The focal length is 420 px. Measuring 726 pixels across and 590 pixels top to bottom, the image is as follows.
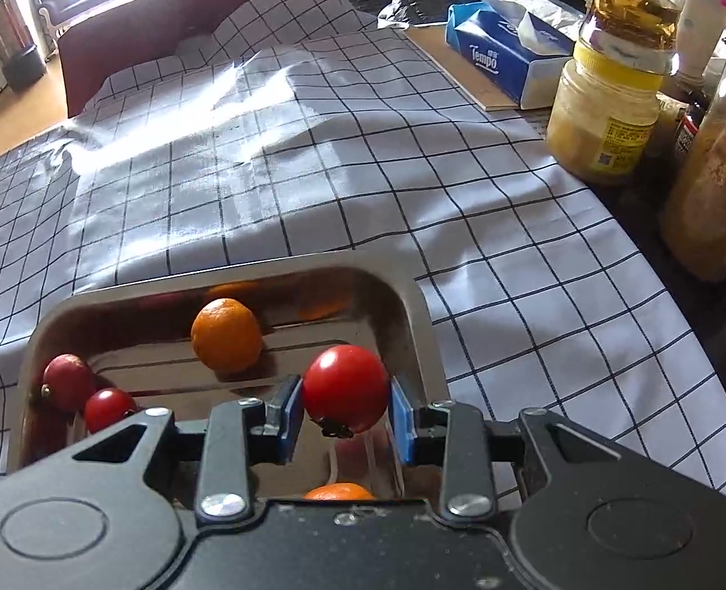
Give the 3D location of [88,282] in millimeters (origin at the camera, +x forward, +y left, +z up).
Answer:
(251, 193, 8)

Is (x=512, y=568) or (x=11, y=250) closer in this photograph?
(x=512, y=568)

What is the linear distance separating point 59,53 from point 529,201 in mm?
721

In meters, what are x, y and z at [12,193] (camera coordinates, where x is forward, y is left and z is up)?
(0.348, 0.404, 0.115)

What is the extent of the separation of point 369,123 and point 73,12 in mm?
4183

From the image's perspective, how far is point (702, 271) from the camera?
0.797 feet

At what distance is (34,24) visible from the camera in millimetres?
2308

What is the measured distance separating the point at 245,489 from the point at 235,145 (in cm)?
31.5

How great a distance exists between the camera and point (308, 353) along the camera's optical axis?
23.3cm

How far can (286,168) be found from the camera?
0.300 meters

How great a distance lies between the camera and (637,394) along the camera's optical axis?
208mm

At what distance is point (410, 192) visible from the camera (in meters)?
0.291

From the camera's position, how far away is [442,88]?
37.9 cm

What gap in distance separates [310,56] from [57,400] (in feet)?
1.386

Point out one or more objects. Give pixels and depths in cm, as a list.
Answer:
- red tomato (345, 389): 12.1 cm
- tray (417, 318): 20.9 cm
- tissue box (493, 56): 35.1 cm

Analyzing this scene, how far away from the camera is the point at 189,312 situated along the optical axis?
230mm

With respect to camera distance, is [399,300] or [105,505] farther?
[399,300]

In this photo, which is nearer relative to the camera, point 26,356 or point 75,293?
point 26,356
